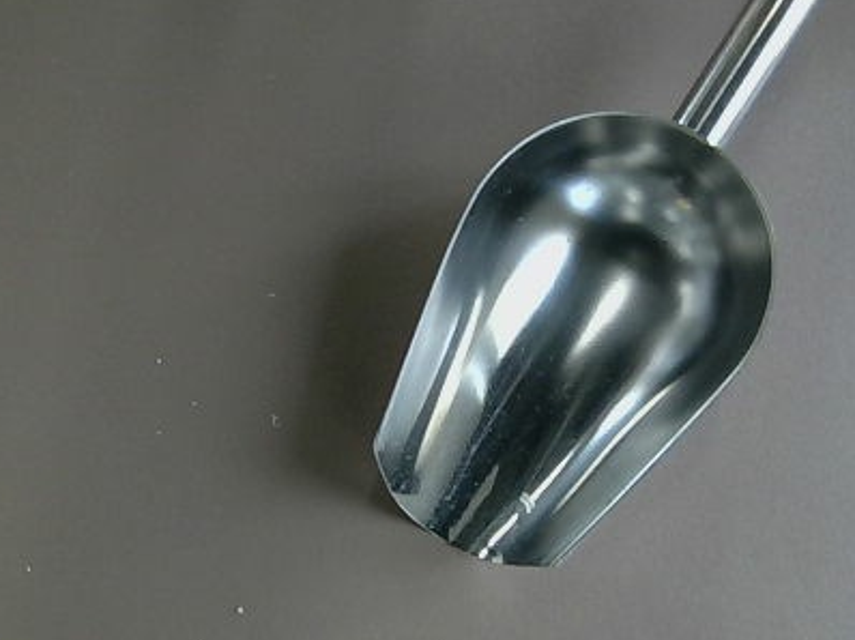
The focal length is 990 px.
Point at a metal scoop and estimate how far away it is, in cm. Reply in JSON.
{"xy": [598, 303], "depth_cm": 32.4}
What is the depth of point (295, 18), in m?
0.35
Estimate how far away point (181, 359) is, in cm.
33.7
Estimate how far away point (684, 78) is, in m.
0.36
